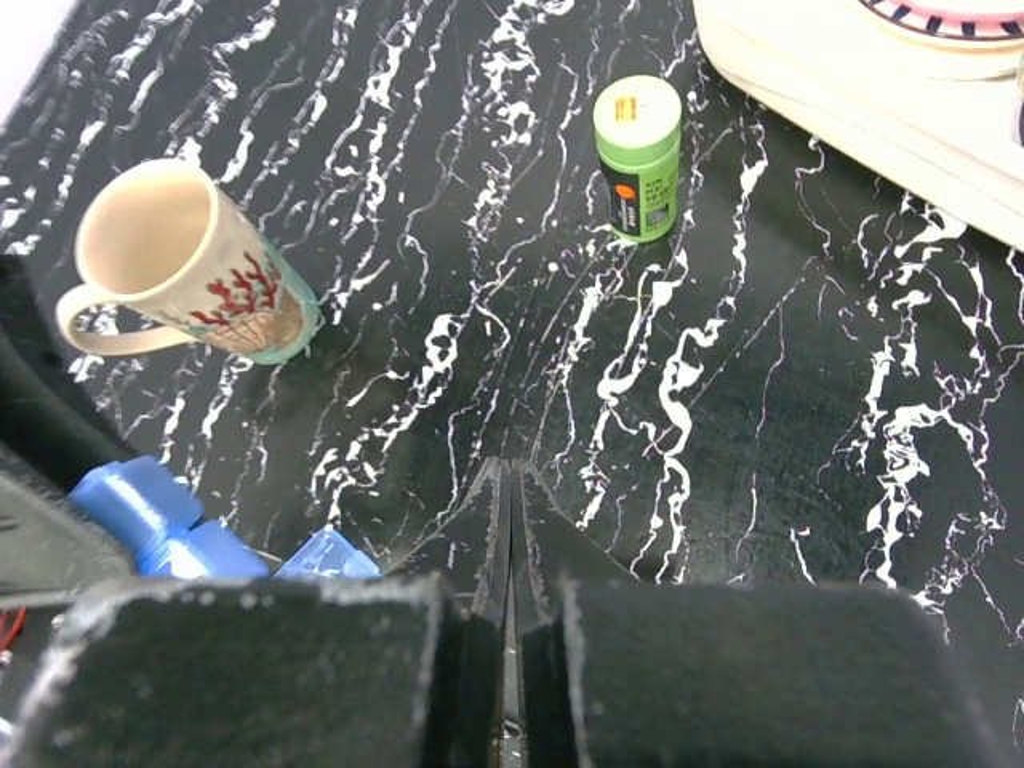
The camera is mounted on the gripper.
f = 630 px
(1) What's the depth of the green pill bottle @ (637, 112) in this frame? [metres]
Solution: 0.352
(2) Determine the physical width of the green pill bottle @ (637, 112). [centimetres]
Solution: 4.6
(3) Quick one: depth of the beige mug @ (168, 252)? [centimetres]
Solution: 40.1
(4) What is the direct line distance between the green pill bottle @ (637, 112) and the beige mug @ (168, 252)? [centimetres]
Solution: 30.4
